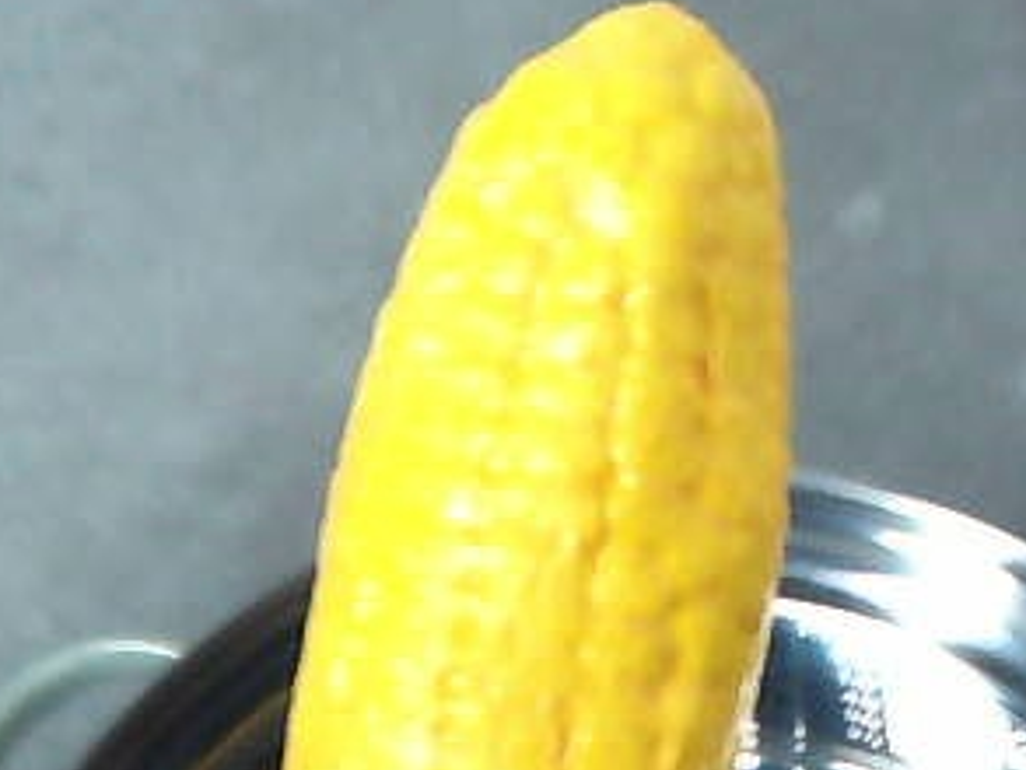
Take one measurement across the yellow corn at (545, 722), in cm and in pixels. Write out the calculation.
Real size ~ 3.4 cm
Edges: (299, 683), (728, 752)
Size in the image = sqrt((728 - 299)**2 + (752 - 683)**2) = 435 px
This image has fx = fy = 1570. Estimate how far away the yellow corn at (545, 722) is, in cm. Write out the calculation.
Depth = focal length * real size / size in the image = 1570 * 3.4 / 435 = 12.3 cm
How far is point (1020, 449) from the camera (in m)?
0.434
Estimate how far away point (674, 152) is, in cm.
11.8
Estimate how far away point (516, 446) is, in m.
0.116
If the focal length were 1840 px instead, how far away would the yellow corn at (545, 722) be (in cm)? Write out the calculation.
Depth = focal length * real size / size in the image = 1840 * 3.4 / 435 = 14.4 cm
